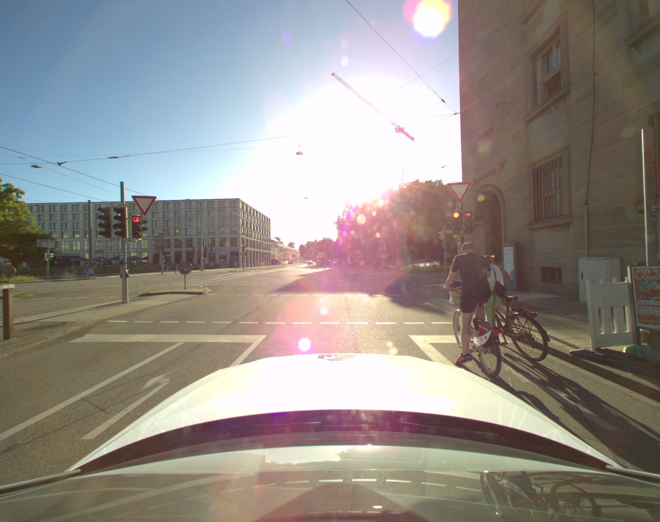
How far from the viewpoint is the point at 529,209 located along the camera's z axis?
31.1 ft

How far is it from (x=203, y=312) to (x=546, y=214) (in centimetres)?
1219

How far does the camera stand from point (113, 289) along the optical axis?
15573 mm

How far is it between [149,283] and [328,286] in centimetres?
1479

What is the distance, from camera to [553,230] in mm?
8482

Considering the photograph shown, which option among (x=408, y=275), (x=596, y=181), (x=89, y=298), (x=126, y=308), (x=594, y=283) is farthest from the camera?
(x=408, y=275)

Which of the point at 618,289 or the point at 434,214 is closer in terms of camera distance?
the point at 618,289

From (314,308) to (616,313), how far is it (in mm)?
6661

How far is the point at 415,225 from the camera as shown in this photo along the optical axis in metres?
42.1

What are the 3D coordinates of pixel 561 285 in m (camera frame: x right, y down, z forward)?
(7.57, 0.87, 8.24)

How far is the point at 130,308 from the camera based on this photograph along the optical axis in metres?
8.11

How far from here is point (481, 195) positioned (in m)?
12.9

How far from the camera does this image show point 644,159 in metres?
3.59

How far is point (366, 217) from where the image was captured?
155ft

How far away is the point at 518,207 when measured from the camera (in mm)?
10103

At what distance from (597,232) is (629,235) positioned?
81 cm

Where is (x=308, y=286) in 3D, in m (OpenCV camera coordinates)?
(-1.56, 1.63, 14.91)

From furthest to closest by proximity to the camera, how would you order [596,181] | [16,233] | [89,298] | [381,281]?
[16,233], [381,281], [89,298], [596,181]

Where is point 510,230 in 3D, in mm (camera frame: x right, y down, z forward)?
(7565, -1247, 10619)

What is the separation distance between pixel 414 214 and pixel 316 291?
34341mm

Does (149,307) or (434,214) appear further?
(434,214)

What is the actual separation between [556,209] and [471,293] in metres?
7.64

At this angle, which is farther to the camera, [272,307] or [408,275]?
[408,275]
